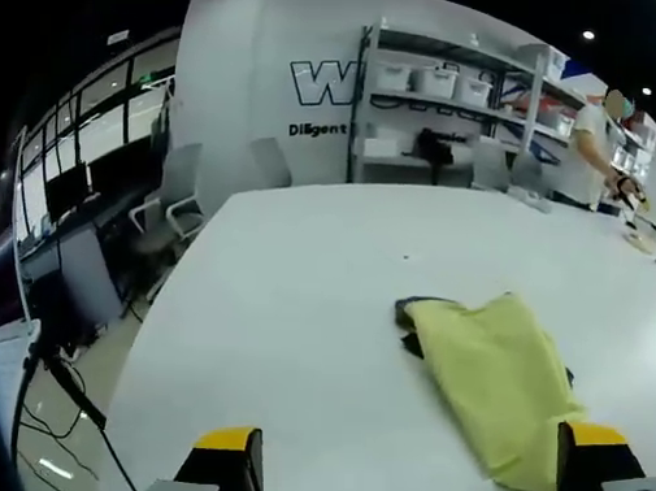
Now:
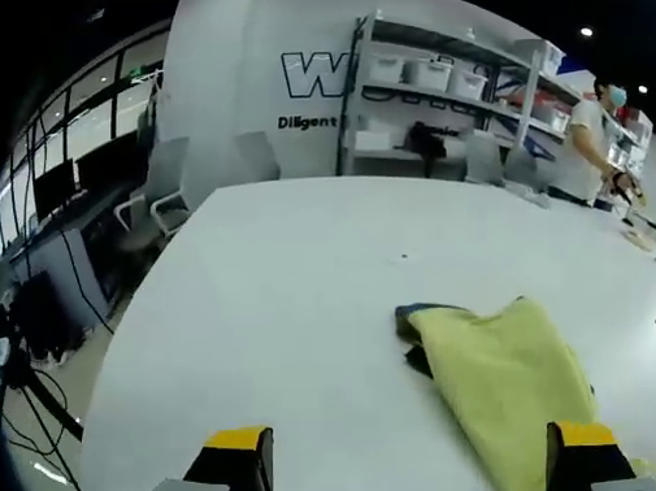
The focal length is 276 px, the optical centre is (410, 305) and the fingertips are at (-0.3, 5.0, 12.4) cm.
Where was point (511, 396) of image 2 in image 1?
[492, 377]
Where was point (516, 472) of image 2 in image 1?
[495, 440]
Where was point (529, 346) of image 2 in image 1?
[509, 333]
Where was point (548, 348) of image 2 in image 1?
[526, 335]
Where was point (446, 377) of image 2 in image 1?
[436, 360]
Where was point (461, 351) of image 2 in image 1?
[451, 338]
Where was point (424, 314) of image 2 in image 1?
[418, 306]
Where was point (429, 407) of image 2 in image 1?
[421, 386]
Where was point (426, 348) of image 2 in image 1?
[419, 334]
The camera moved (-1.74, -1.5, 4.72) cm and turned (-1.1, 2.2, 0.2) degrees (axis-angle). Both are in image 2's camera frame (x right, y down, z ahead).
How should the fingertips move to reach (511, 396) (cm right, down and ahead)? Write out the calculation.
Same point in image 1: (492, 377)
Lens distortion: too large to triangulate
Estimated depth ≈ 23.6 cm
Right of the camera ≈ 9.4 cm
Down from the camera ≈ 8.6 cm
Offset = (right, down, depth) - fingertips = (9.4, 8.6, 23.6) - (-0.3, 5.0, 12.4) = (9.7, 3.6, 11.2) cm
If I closed now, would that point be between the fingertips? no
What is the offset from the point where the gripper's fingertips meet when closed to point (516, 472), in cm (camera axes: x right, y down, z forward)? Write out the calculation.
Same point in image 1: (495, 440)
Lens distortion: too large to triangulate
Estimated depth ≈ 19.1 cm
Right of the camera ≈ 9.0 cm
Down from the camera ≈ 14.2 cm
Offset = (right, down, depth) - fingertips = (9.0, 14.2, 19.1) - (-0.3, 5.0, 12.4) = (9.3, 9.2, 6.7) cm
If I closed now, would that point be between the fingertips? no
